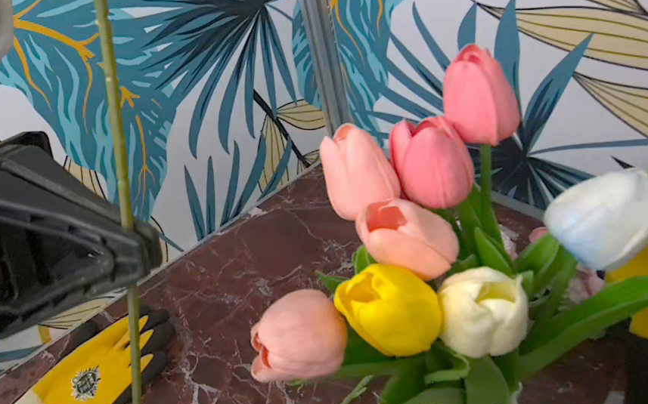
Q: What distance separates the yellow glove near 84,385 from the camera (centimeters)? Format: JSON
A: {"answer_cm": 58.3}
Q: What's the range from the camera to the tulips near 430,157 (centimeters)? Format: JSON
A: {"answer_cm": 27.1}
Q: What's the depth to the surface at 116,240 (centimeters)? Format: JSON
A: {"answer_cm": 17.5}
Q: Does the camera see the surface at 406,378 from a shorter distance than the surface at 91,66? Format: JSON
A: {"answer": true}
Q: Give the depth of the surface at 189,36 relative to the camera. Give it in centimeters. Format: JSON
A: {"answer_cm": 71.6}
Q: Identify whichever of the surface at 424,334 and the surface at 565,338 lies farther from the camera. Format: JSON
A: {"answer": "surface at 565,338"}
Q: Let me know whether the surface at 47,285 is farther from the camera than 40cm. Format: JSON
A: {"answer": false}
